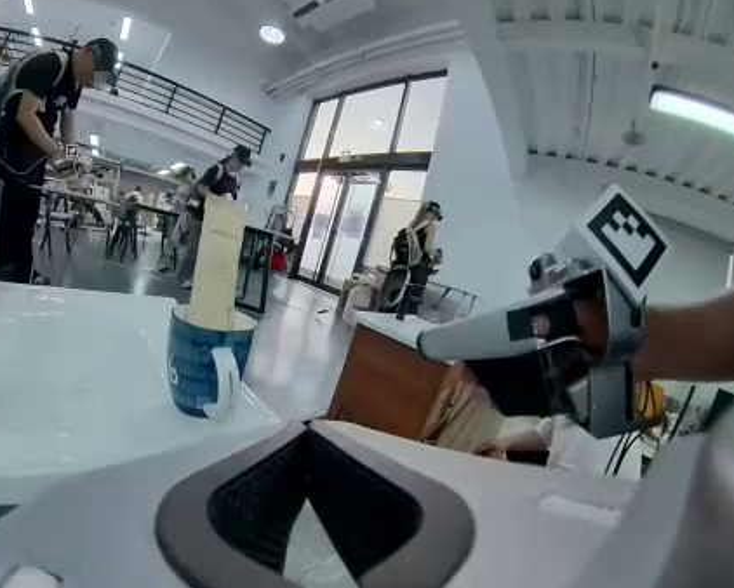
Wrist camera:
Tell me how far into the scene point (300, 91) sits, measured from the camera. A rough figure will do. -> Estimated at 533 centimetres.
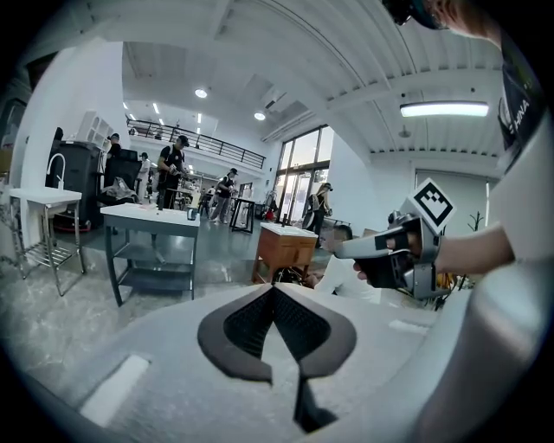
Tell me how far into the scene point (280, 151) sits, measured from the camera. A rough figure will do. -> Estimated at 650 centimetres.
